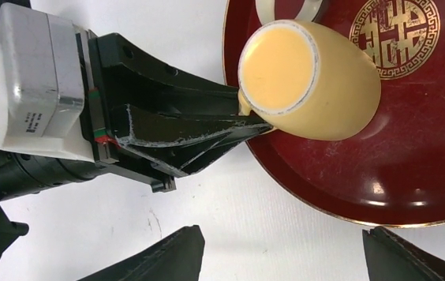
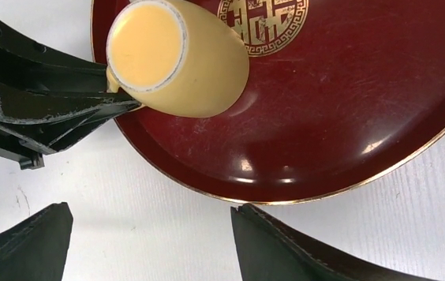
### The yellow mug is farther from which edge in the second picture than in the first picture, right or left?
right

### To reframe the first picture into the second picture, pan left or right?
right

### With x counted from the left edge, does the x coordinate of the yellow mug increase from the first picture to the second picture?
no

